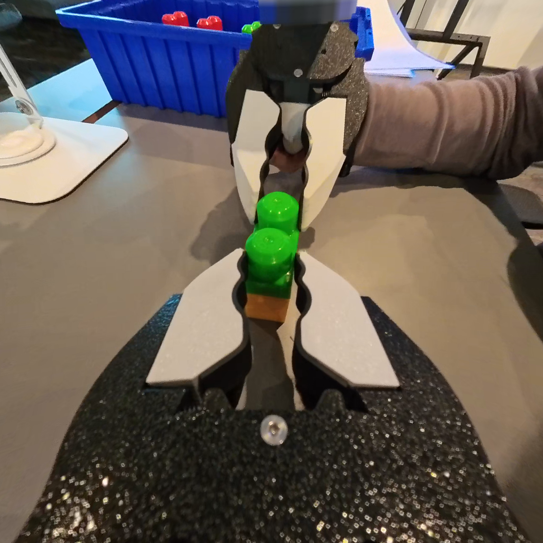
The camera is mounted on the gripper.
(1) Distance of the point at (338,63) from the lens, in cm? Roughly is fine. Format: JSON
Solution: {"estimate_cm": 15}
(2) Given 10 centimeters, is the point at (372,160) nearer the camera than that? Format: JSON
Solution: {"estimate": false}
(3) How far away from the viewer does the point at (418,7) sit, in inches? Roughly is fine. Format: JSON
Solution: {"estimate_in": 99}
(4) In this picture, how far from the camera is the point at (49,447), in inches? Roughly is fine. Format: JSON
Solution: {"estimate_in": 5}
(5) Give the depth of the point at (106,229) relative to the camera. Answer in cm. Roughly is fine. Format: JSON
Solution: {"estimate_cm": 23}
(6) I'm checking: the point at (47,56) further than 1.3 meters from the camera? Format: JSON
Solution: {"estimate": true}
